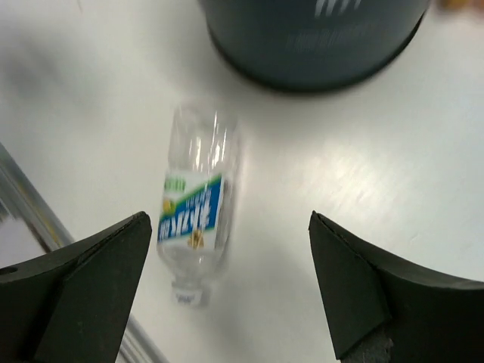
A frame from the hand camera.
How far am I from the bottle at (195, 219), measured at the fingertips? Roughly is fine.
0.13m.
